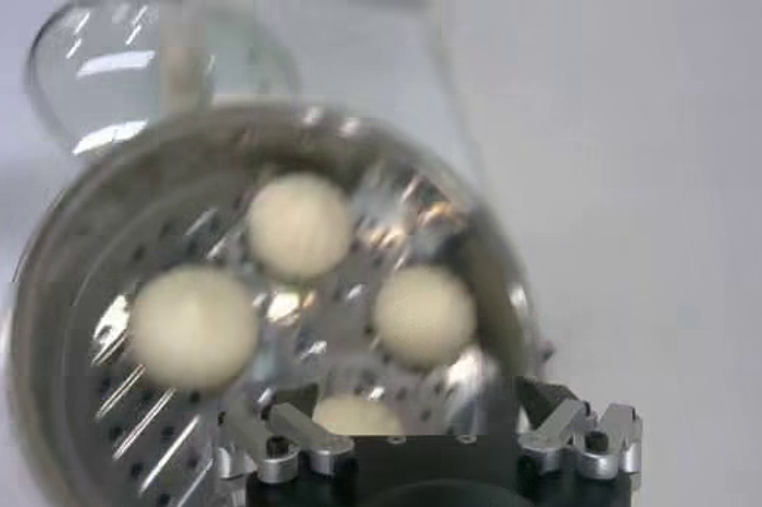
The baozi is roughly 73 millimetres across.
